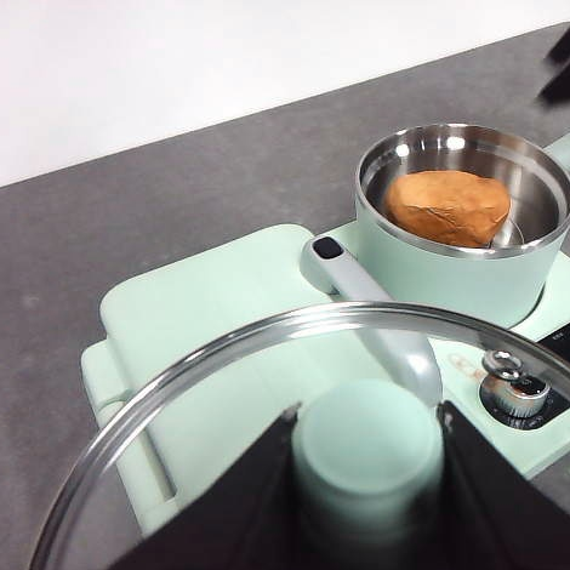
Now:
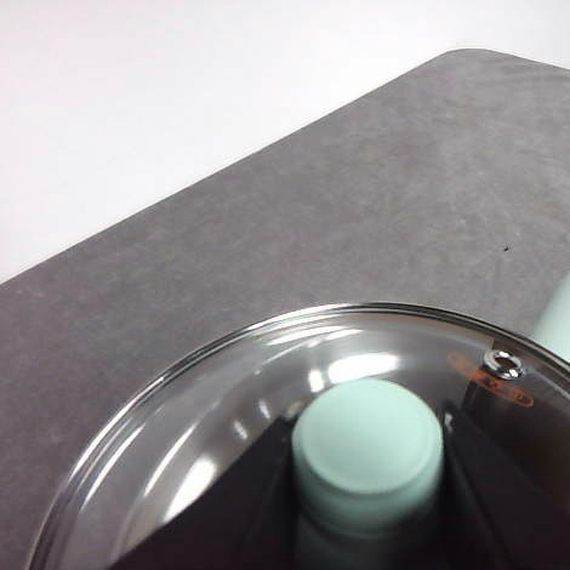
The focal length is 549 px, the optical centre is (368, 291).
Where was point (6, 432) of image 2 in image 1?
[256, 182]
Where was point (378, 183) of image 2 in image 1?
[486, 102]
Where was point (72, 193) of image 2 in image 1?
[297, 69]
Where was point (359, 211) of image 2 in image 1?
[468, 116]
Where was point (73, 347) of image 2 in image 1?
[289, 153]
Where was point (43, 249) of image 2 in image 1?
[273, 100]
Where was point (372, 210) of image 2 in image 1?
[477, 116]
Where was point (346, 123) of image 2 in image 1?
[474, 59]
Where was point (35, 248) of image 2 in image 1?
[269, 98]
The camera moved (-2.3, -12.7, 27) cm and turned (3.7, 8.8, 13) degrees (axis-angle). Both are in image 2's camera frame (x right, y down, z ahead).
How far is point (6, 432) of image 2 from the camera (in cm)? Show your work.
In image 1: (256, 182)
Lens distortion: small
With the camera's turn undone = (256, 182) rotated by (-3.7, -8.8, -13) degrees = (148, 253)
Shift in y = 253 - 432 = -179 px
Pixels from centre = 253 - 291 = -38 px
Depth = (focal length * move down - pixels from centre * move ahead) / shift = (549 * (-12.7) - (-38) * 27) / (-179) = (-6972.3 - (-1026)) / (-179) = -5946.3 / (-179) = 33.2 cm
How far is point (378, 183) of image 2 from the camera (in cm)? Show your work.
In image 1: (486, 102)
Lens distortion: small
With the camera's turn undone = (486, 102) rotated by (-3.7, -8.8, -13) degrees = (359, 132)
Shift in y = 132 - 183 = -51 px
Pixels from centre = 132 - 291 = -159 px
Depth = (focal length * move down - pixels from centre * move ahead) / shift = (549 * (-12.7) - (-159) * 27) / (-51) = (-6972.3 - (-4293)) / (-51) = -2679.3 / (-51) = 52.5 cm
